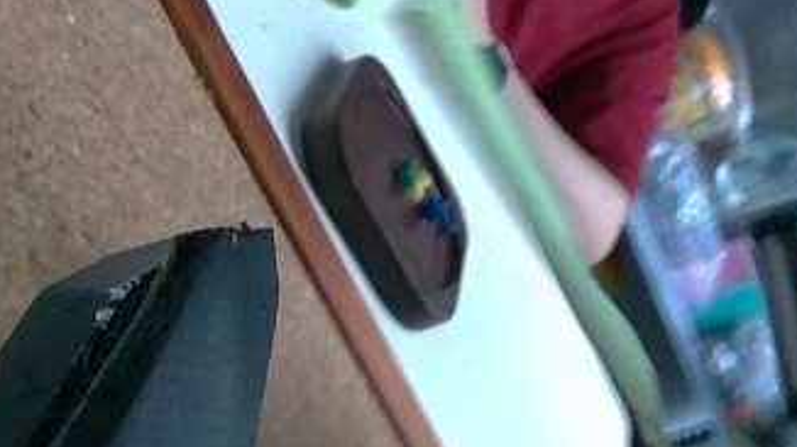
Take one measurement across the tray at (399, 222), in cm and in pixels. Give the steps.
True size ≈ 10.2 cm
Endpoints: (321, 73), (449, 316)
Apparent size = √((449 - 321)² + (316 - 73)²) = 275 px
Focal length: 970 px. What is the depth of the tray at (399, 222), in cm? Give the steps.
Distance = focal length · true size / apparent size = 970 · 10.2 / 275 = 36.0 cm
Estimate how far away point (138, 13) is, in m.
0.24
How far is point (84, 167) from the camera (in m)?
0.19
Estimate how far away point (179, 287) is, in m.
0.08
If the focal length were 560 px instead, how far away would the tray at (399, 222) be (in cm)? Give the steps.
Distance = focal length · true size / apparent size = 560 · 10.2 / 275 = 20.8 cm
